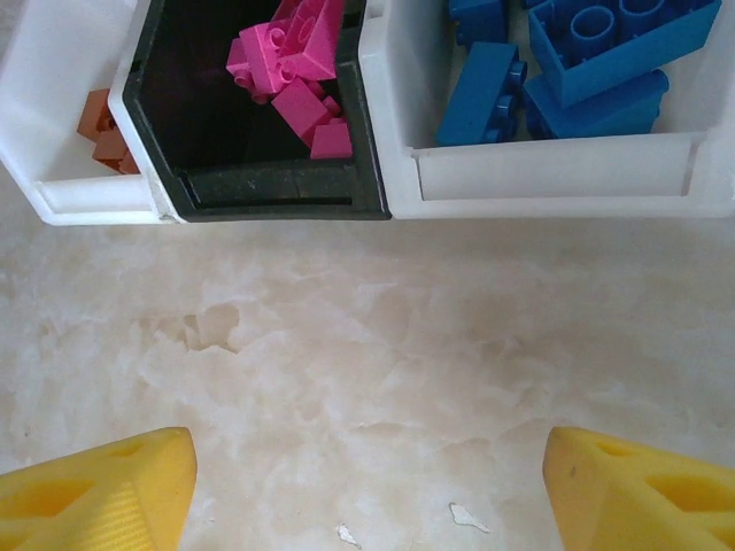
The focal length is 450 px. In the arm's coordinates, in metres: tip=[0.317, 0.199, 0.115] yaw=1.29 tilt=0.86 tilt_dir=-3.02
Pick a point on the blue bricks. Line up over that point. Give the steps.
Blue bricks: pixel (574, 59)
Going straight down, the gripper lands at: (474, 439)
Offset right in the image ~ 0.055 m
Offset up in the image ~ 0.126 m
Image right, in the arm's axes = (cos(yaw), sin(yaw)) = (cos(1.29), sin(1.29)) = (0.277, 0.961)
Image up, in the arm's axes = (-sin(yaw), cos(yaw)) = (-0.961, 0.277)
Move = offset right * image right + offset up * image up = 0.055 * (0.277, 0.961) + 0.126 * (-0.961, 0.277) = (-0.106, 0.088) m
Target = tip + move = (0.317, 0.199) + (-0.106, 0.088) = (0.211, 0.287) m
Distance to move = sqrt((-0.106)**2 + 0.088**2) = 0.138 m
Lined up already (within 0.02 m)? 0.138 >= 0.02, so no
